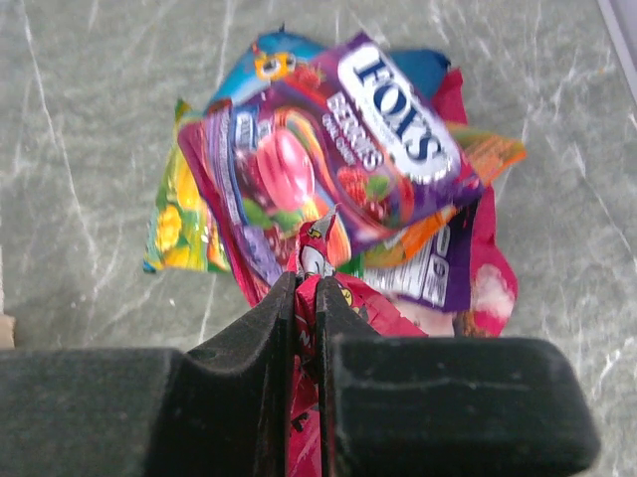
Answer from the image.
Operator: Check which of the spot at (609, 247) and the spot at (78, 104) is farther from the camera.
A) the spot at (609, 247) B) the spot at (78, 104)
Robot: B
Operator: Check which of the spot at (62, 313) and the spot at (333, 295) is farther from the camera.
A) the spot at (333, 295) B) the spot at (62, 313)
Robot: B
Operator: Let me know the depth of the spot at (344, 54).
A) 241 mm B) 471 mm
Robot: A
